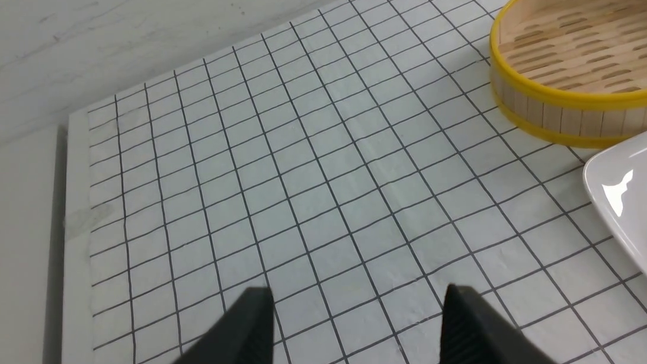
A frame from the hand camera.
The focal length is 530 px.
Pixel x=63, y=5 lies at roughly 74 centimeters from the camera.
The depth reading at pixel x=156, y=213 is 67 centimeters.
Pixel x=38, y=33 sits 76 centimeters from the camera.
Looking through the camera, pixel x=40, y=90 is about 82 centimeters away.
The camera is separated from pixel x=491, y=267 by 50 centimeters.
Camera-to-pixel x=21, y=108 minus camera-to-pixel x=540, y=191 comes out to 30 centimeters.
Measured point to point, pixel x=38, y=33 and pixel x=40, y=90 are 10 centimeters apart.
